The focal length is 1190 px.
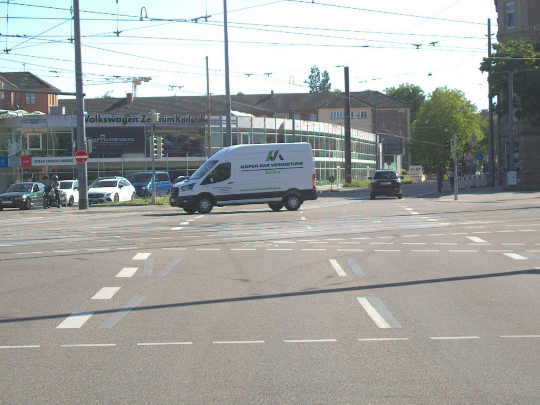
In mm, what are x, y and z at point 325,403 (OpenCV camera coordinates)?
(382, 1376, 8227)

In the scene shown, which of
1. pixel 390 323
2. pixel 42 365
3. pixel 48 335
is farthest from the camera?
pixel 390 323

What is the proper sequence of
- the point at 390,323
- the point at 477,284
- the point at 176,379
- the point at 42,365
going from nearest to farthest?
the point at 176,379 < the point at 42,365 < the point at 390,323 < the point at 477,284

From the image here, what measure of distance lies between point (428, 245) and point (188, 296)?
32.9 feet

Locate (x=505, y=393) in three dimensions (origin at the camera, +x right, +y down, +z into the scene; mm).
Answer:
(1704, 1368, 8635)

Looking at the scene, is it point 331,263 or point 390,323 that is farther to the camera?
point 331,263

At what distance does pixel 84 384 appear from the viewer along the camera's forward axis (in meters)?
8.92

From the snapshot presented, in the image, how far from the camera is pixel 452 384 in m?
9.08

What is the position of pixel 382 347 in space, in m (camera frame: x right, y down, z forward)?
(1.03, 1.32, 10.93)

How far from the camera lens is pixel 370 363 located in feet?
32.8

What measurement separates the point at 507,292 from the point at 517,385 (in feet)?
23.6

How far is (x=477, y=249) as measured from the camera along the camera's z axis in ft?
76.3

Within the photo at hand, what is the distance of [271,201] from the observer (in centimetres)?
4764

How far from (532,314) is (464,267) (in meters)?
5.85

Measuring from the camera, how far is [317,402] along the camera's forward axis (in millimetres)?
8248

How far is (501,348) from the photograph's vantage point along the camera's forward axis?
10.9 meters

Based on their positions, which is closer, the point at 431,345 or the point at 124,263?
the point at 431,345

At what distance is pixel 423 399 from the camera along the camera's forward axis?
8.41m

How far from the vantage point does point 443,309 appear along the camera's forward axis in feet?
46.5

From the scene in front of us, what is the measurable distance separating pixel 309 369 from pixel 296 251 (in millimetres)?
13172

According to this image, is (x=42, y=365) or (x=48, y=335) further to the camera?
(x=48, y=335)

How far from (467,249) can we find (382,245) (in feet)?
5.88

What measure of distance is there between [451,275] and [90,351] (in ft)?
29.1
